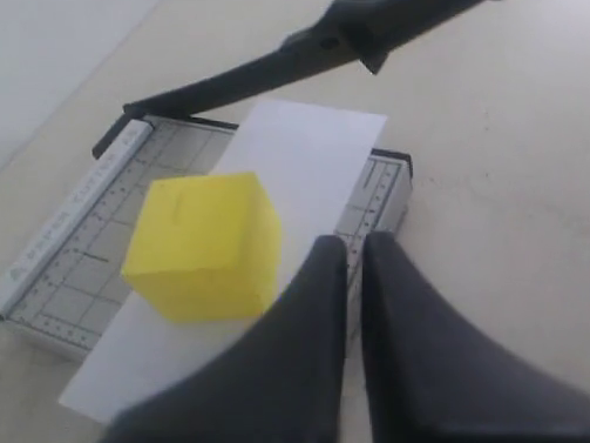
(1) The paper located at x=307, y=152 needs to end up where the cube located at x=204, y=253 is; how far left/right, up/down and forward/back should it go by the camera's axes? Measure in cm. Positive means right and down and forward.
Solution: [-4.2, 4.9, -11.4]
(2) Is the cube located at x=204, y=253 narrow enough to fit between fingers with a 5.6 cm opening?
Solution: No.
